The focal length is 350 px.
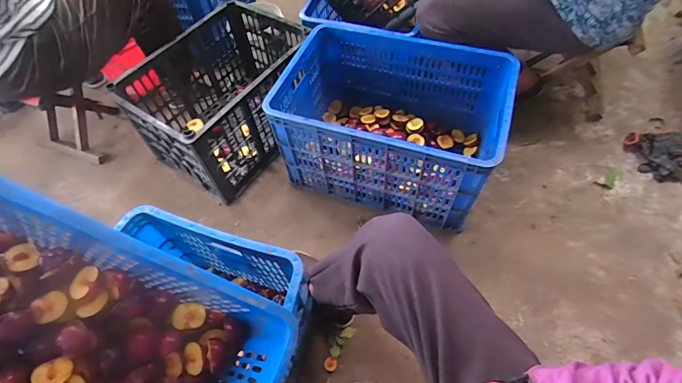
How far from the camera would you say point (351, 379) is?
794 mm

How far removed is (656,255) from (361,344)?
749 mm

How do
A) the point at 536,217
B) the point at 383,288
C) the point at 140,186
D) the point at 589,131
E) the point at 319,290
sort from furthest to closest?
the point at 140,186, the point at 589,131, the point at 536,217, the point at 319,290, the point at 383,288

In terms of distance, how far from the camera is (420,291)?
43.1 centimetres

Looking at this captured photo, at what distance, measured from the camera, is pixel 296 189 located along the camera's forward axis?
1.09 meters

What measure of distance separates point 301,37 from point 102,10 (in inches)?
20.39

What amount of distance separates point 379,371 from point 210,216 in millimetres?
689

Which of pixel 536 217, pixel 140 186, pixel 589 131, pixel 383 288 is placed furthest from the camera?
pixel 140 186

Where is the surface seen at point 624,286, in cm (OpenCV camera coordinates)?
(67.1, 22.6, 82.8)

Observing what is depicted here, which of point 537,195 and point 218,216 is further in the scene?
point 218,216

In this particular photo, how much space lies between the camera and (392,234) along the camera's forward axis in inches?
18.43

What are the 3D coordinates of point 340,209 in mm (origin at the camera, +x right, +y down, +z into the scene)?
(-1, 52, 1015)

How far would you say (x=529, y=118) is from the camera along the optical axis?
3.627 ft

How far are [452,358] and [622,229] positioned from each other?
0.76 meters

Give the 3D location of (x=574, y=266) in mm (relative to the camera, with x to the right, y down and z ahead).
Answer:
(573, 183, 858)

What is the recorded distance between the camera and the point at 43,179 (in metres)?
1.17

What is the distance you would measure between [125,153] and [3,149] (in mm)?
408

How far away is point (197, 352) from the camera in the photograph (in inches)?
22.32

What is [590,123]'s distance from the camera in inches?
42.63

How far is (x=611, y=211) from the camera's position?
92.2cm

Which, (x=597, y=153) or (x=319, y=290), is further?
(x=597, y=153)

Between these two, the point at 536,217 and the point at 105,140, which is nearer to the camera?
the point at 536,217

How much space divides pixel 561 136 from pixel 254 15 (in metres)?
1.03
